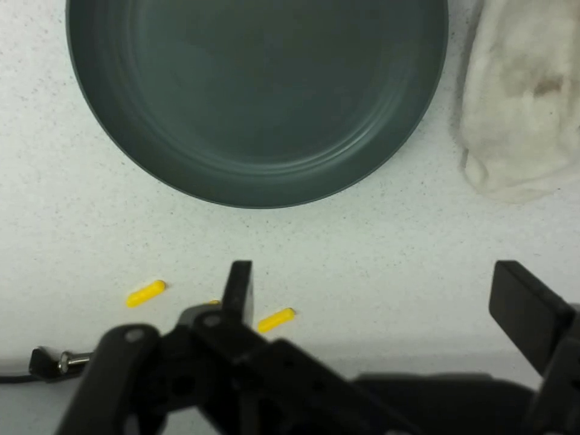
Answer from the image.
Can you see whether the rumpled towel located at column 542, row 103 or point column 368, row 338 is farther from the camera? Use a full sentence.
Seen from the camera, of the rumpled towel located at column 542, row 103 and point column 368, row 338 the further one is point column 368, row 338.

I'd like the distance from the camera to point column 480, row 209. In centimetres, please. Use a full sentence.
Measured from the camera, point column 480, row 209 is 45.3 centimetres away.

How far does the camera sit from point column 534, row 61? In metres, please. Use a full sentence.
Point column 534, row 61 lies at roughly 0.343 metres from the camera.

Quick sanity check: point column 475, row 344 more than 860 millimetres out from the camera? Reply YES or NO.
NO.

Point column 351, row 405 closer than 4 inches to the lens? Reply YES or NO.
YES.

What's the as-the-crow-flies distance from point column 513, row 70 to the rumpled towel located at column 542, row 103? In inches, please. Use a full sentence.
The straight-line distance between point column 513, row 70 and the rumpled towel located at column 542, row 103 is 1.7 inches.

